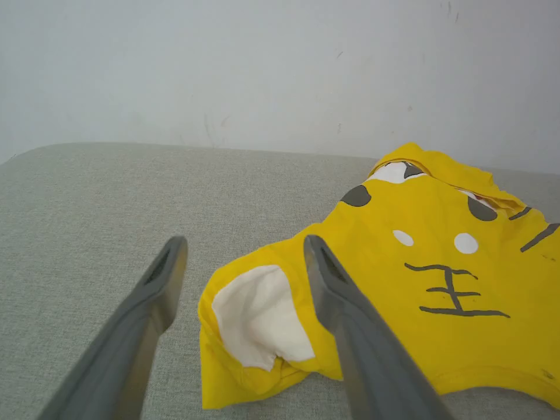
Straight-line distance, the point at (387,107) to the pale wall @ (259,70)? Reply in plain English.
Answer: I get 24.9 cm.
distance camera the pale wall @ (259,70)
Reply in plain English.
Answer: About 50.8 cm from the camera.
Estimate depth: the point at (387,107). Reply in plain English.
Answer: About 55.2 cm from the camera.
Tell which is farther away: the point at (175,398) or the point at (18,69). Reply in plain English.
Answer: Farther: the point at (18,69)
